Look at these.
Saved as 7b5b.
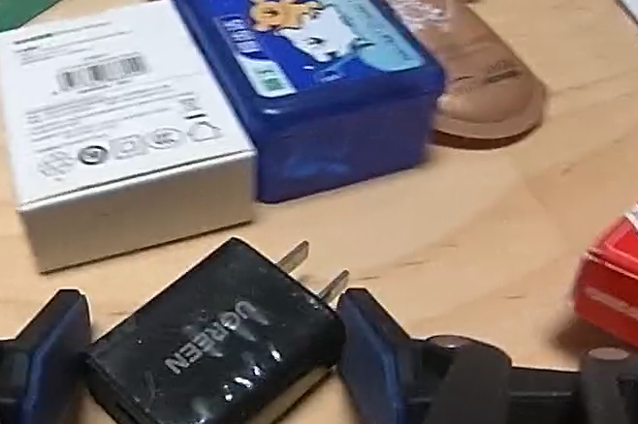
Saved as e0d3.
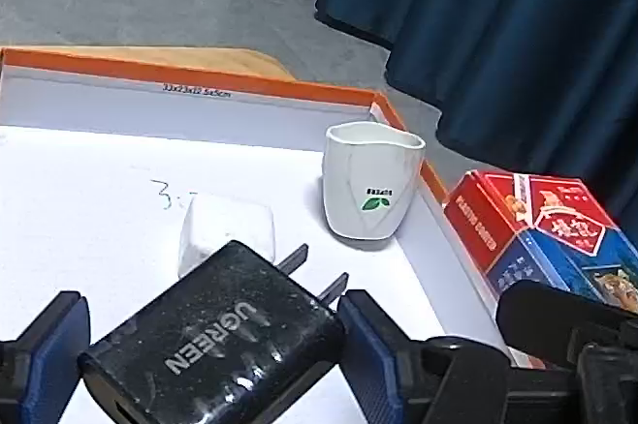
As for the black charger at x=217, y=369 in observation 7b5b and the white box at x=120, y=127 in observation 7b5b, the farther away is the white box.
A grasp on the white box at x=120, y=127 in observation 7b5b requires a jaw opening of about 5.6 cm.
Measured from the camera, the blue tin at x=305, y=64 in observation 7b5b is 18.6 cm away.
